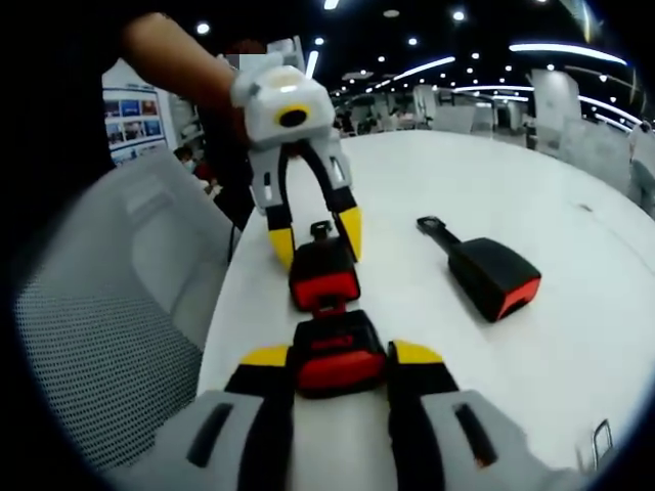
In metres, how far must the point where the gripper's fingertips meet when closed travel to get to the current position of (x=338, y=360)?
0.028

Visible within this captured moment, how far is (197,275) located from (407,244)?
0.749 ft

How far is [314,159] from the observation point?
0.622 ft

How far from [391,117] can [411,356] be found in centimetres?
576.1

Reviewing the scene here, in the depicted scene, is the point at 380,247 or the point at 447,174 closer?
the point at 380,247

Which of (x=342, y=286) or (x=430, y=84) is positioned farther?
(x=430, y=84)

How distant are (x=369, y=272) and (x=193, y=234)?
211 mm

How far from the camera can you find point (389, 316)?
0.143m

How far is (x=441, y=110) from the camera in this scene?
4.083 ft

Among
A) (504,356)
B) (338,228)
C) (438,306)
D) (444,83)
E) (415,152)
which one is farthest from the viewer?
(444,83)

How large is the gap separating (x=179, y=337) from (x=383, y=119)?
579.8 centimetres

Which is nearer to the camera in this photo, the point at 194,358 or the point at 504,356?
the point at 504,356

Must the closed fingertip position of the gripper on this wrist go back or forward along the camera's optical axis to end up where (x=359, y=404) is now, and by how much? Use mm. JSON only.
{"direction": "back", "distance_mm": 31}

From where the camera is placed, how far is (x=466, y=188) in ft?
1.017

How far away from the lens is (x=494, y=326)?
0.361 feet

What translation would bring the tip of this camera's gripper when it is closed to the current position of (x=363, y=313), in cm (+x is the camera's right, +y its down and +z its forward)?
(1.4, -2.4, 0.1)

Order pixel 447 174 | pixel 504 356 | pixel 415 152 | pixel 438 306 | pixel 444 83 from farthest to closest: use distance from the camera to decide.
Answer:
pixel 444 83, pixel 415 152, pixel 447 174, pixel 438 306, pixel 504 356

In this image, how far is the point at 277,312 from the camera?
165mm

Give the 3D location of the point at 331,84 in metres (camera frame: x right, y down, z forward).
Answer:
(-0.094, -4.526, 4.605)

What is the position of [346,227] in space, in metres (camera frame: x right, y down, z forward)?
(0.011, -0.021, 0.194)

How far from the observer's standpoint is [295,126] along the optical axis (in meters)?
0.131

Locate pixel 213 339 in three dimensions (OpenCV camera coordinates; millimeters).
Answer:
(-101, 74, 148)

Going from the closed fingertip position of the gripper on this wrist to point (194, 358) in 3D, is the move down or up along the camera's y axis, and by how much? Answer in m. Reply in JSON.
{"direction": "down", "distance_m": 0.034}

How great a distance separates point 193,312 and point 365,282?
0.168 meters

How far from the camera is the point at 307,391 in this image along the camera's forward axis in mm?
99

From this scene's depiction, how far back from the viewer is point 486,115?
3.669 metres

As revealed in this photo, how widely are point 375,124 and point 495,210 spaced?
5.641 meters
